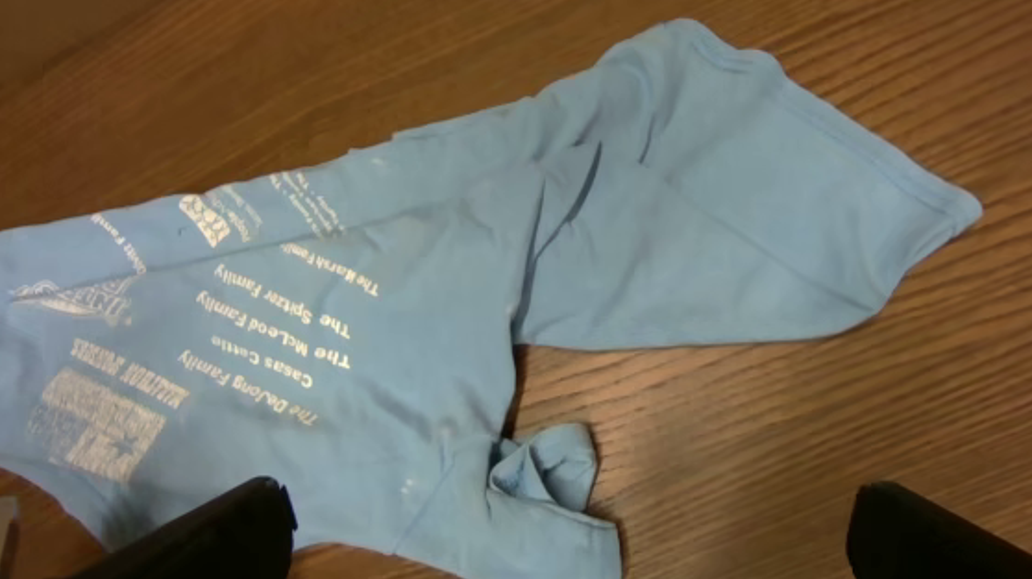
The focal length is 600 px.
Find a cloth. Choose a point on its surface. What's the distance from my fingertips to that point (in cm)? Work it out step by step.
Where the fingertips would meet: pixel (568, 512), depth ~ 9.5 cm
Cloth: pixel (261, 328), depth ~ 37.4 cm
Ahead = object depth - fingertip depth = 37.4 - 9.5 = 27.9 cm
Right of the fingertips ~ -19.3 cm
Down from the fingertips ~ -1.2 cm
Distance = sqrt(ahead**2 + right**2 + down**2) = sqrt(27.9**2 + (-19.3)**2 + (-1.2)**2) = 33.9 cm
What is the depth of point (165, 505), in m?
0.365
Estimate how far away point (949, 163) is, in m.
0.306
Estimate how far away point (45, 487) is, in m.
0.386
